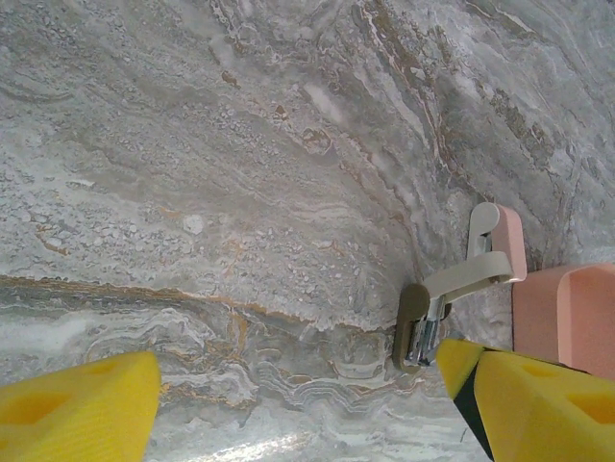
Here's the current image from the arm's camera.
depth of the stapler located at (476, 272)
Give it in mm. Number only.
235
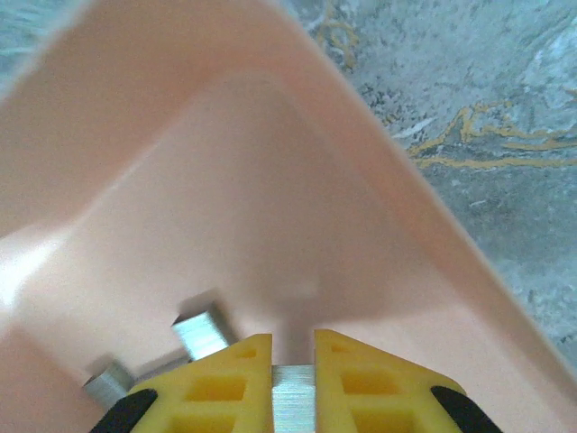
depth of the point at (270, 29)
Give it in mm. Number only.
83
